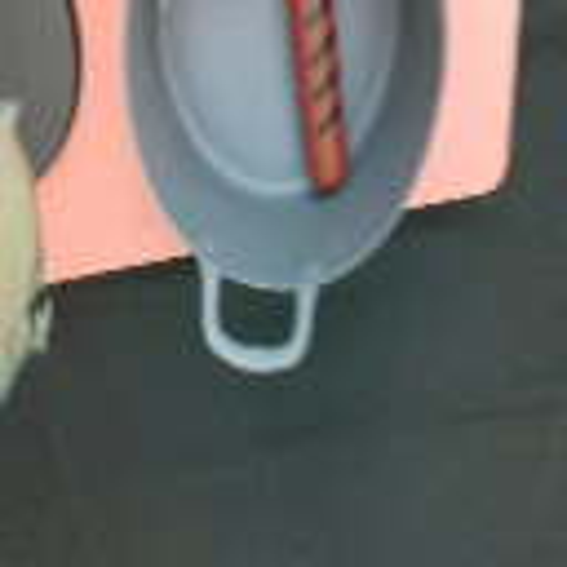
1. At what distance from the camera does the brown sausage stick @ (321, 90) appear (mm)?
~267 millimetres
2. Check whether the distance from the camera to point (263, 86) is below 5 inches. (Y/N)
N
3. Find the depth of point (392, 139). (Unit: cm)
~26.8 centimetres
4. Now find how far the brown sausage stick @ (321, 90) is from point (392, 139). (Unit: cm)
~3.9 centimetres
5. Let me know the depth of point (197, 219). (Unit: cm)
~26.7 centimetres
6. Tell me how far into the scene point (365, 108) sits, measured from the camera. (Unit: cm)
~28.3 centimetres
